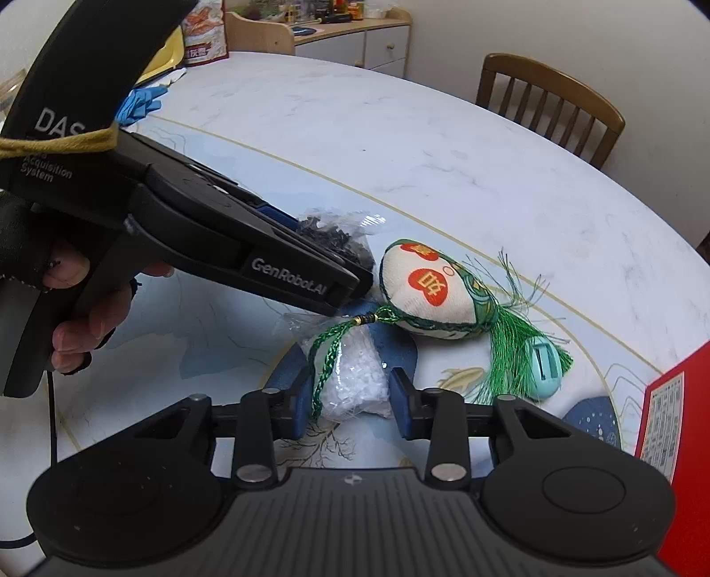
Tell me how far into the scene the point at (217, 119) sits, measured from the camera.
around 36.4 cm
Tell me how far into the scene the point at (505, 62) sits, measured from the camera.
around 70.0 cm
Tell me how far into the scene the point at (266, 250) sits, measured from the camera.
around 9.9 cm
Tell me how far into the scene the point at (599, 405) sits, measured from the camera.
around 17.6 cm
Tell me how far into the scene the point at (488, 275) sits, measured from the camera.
around 23.4 cm
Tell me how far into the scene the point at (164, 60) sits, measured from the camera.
around 46.4 cm
